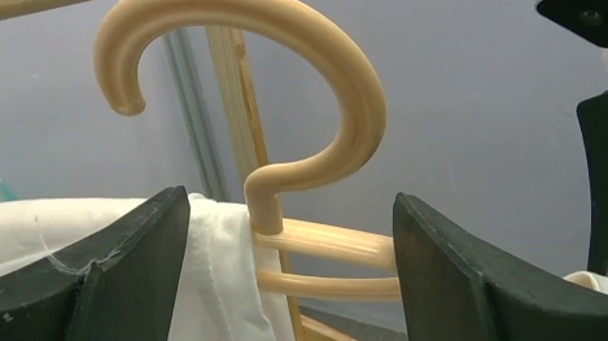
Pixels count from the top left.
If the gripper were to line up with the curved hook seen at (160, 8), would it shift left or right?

Hmm, left.

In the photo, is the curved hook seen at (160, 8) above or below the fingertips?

The curved hook seen at (160, 8) appears above the fingertips in the photo.

